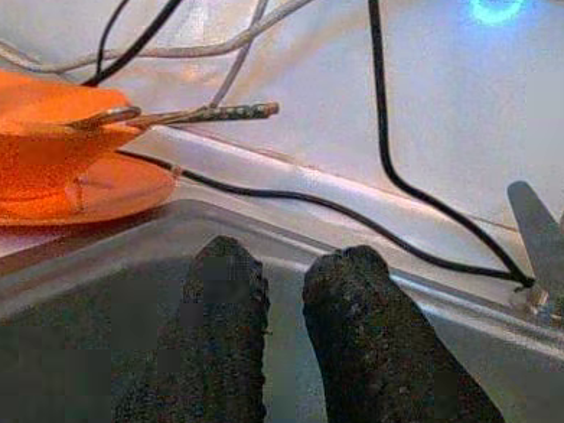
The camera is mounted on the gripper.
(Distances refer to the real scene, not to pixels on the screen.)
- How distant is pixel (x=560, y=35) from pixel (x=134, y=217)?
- 310 mm.
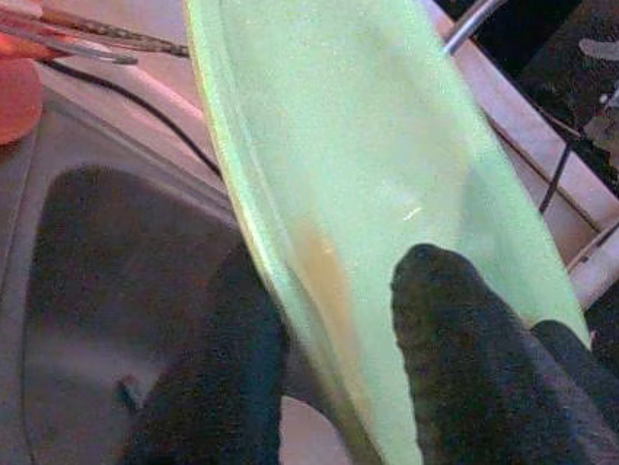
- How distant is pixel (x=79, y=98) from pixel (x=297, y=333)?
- 409 mm.
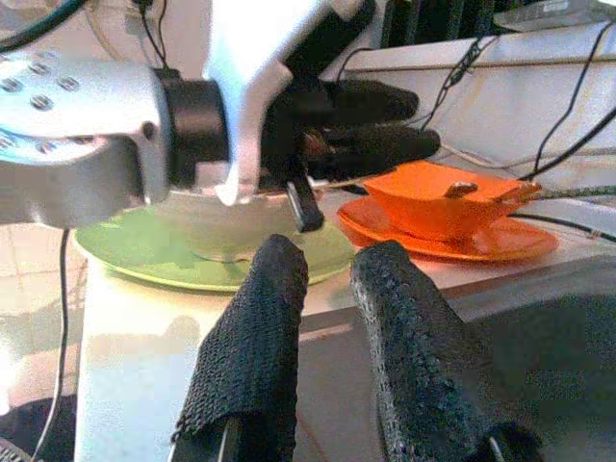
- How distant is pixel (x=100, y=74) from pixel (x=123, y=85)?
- 9 mm.
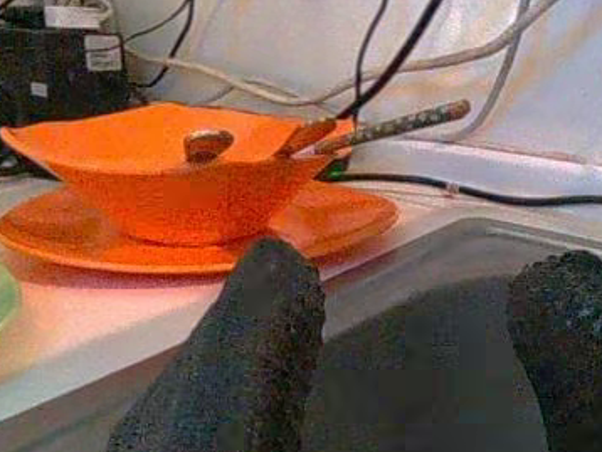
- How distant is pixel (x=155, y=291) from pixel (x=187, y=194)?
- 50 mm.
